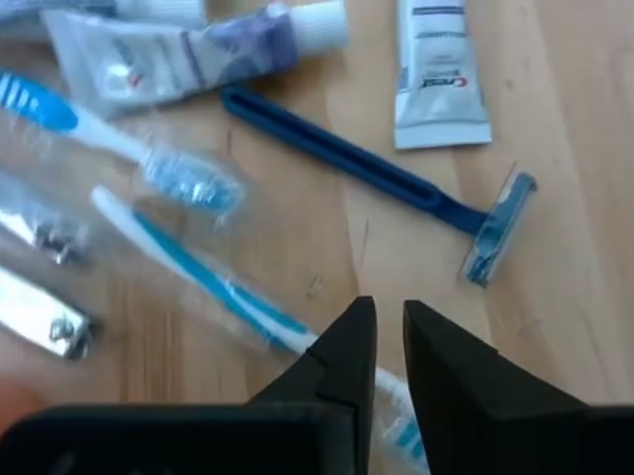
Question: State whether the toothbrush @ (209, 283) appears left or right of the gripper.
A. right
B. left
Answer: B

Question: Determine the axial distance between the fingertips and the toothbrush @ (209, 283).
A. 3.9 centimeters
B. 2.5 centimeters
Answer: A

